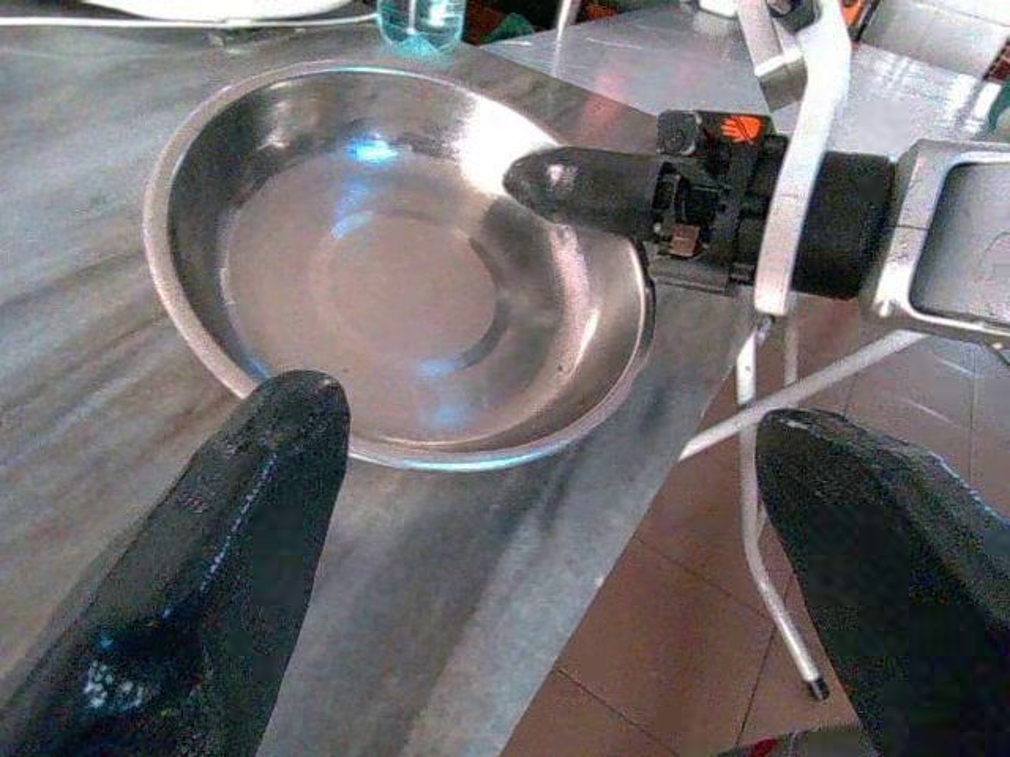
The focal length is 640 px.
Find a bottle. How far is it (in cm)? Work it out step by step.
Position in the image: (430, 27)
Edges: (379, 26), (463, 26)
Size in pixels = 463 - 379 = 84 px
True size ≈ 6.4 cm
Depth = focal length * true size / size in pixels = 640 * 6.4 / 84 = 48.8 cm
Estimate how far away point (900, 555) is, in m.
0.068
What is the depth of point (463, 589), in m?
0.158
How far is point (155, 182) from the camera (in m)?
0.166
